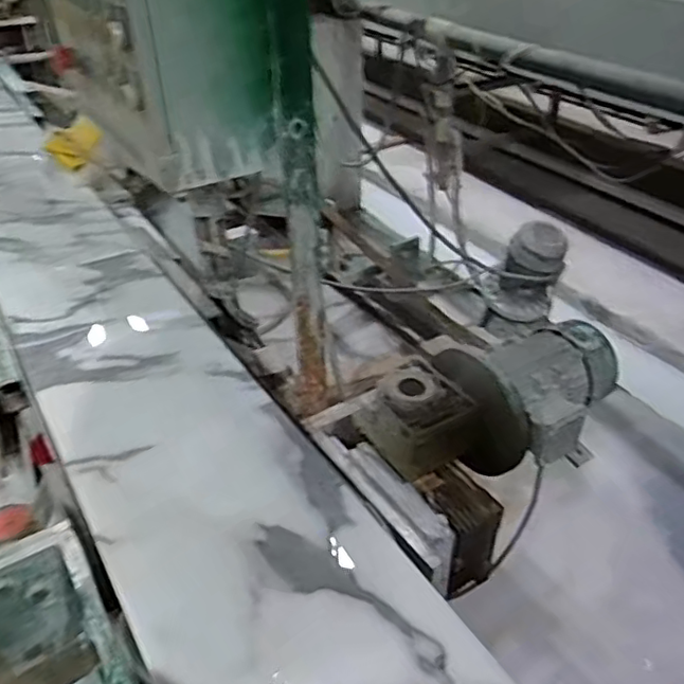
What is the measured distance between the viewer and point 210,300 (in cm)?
129.6

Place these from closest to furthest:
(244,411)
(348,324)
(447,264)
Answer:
(244,411), (348,324), (447,264)

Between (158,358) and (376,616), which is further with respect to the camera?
(158,358)

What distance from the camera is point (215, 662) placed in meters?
0.683

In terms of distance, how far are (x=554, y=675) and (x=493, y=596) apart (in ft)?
0.660

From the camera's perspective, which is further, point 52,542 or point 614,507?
point 614,507

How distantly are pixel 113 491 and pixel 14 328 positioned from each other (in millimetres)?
460

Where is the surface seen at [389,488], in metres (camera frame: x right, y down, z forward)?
(0.066, 0.204, 0.906)

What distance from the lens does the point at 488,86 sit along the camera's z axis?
7.663 ft

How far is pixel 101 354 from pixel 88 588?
424mm

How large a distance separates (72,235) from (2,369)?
0.461m

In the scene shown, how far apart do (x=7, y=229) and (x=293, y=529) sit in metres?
1.084

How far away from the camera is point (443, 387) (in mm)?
938

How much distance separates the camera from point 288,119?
31.52 inches

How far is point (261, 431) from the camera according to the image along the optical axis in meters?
0.942

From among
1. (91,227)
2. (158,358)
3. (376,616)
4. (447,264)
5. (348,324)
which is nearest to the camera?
(376,616)

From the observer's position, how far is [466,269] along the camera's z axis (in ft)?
8.655

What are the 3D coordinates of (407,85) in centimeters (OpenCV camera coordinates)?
(26.5, -104.5, 261.9)

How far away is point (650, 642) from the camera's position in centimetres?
147.9

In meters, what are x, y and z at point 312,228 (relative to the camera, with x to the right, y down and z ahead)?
(-0.041, -0.161, 0.914)

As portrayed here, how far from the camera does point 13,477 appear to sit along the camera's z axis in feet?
4.302

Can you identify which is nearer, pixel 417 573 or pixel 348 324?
pixel 417 573

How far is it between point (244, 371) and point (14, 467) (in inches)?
23.93
